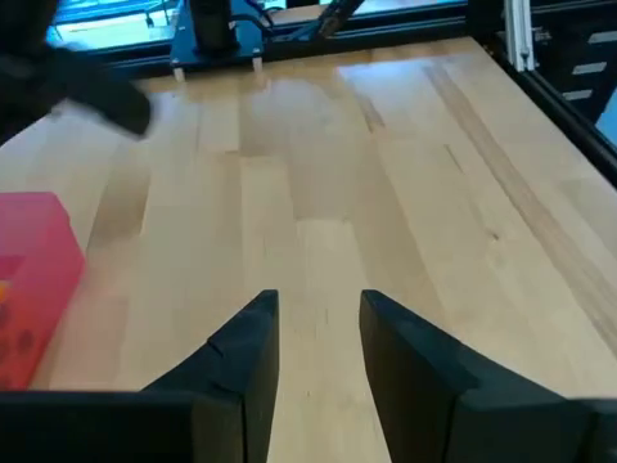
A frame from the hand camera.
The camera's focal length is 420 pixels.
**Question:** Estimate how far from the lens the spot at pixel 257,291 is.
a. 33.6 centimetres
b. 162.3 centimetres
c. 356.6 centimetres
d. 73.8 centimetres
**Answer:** a.

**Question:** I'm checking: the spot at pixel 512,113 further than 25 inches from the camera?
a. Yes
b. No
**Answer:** b.

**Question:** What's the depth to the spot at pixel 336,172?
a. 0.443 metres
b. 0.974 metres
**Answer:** a.

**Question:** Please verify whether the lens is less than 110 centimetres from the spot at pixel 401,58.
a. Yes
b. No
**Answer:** a.

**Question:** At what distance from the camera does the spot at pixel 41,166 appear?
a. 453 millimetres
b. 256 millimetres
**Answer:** a.

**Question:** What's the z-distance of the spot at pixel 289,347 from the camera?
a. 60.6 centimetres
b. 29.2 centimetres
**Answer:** b.

